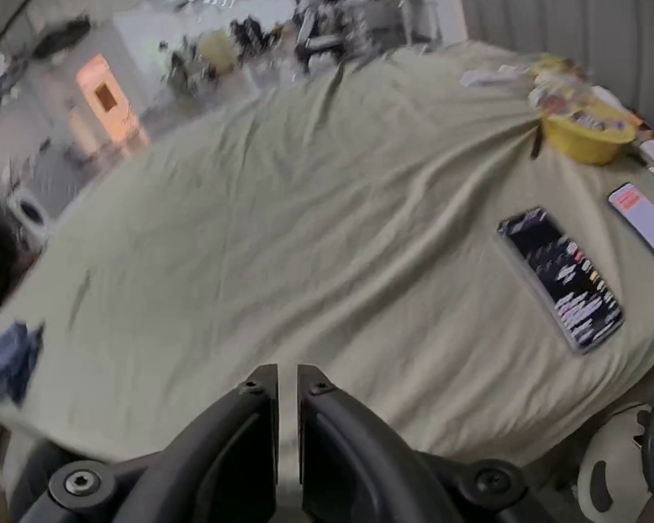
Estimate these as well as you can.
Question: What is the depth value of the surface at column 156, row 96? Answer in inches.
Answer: ~201.6 in

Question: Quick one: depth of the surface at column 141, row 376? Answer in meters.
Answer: ~0.250 m

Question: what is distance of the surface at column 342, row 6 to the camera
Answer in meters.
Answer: ~2.925 m

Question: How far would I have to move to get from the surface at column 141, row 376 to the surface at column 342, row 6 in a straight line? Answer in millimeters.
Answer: ~4627 mm

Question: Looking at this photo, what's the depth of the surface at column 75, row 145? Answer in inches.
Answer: ~184.6 in

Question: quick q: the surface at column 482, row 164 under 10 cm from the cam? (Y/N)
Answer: N

